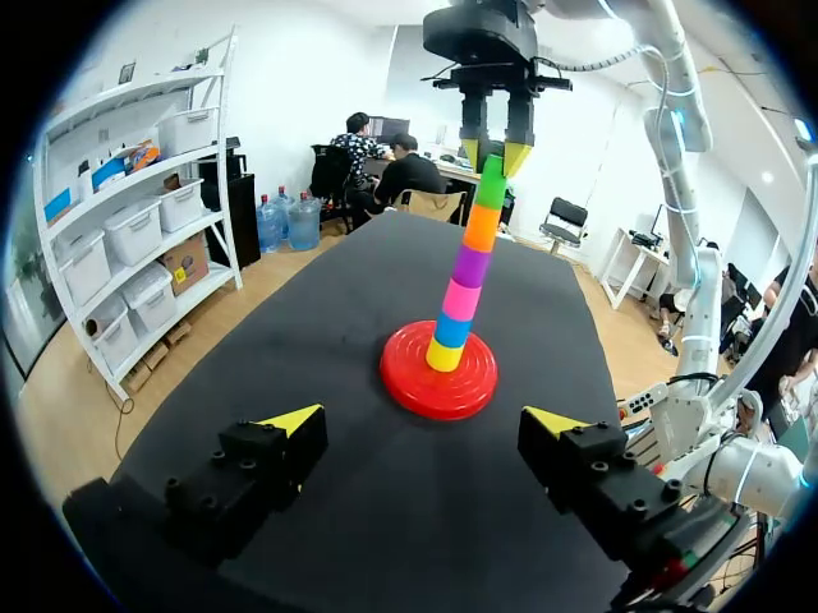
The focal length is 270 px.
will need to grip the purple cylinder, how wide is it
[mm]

33 mm

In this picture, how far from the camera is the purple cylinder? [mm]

276 mm

